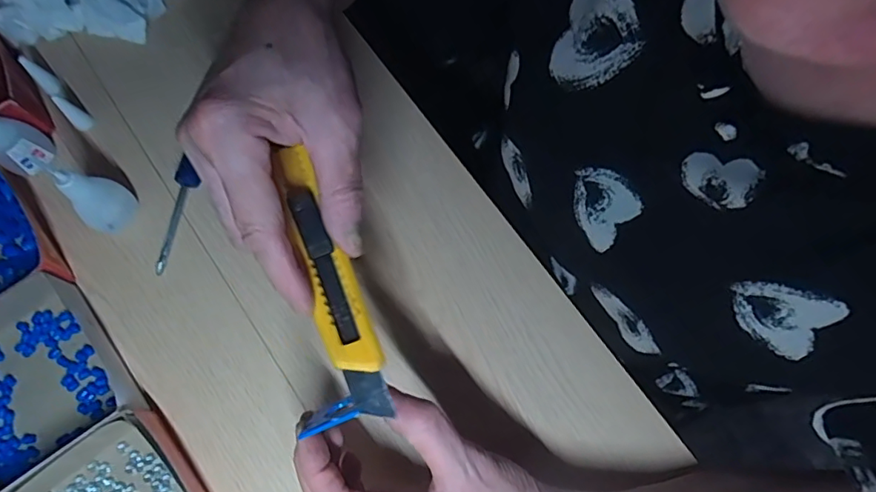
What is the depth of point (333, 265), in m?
0.258
